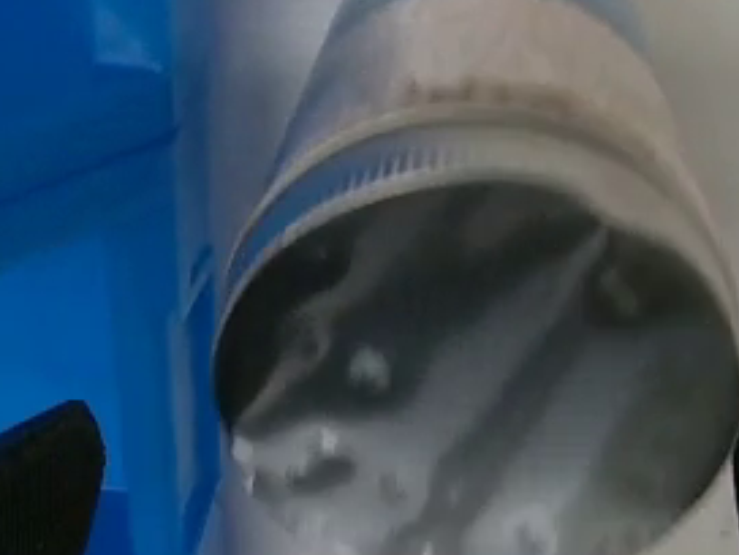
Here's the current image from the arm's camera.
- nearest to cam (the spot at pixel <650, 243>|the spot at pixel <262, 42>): the spot at pixel <650, 243>
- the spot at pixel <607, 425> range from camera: 10.8 cm
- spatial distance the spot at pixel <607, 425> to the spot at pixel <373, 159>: 3.6 cm
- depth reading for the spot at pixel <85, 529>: 14.7 cm
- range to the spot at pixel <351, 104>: 12.3 cm
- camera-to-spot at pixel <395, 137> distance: 10.9 cm
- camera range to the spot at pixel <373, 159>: 10.7 cm
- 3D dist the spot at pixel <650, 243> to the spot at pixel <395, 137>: 2.8 cm
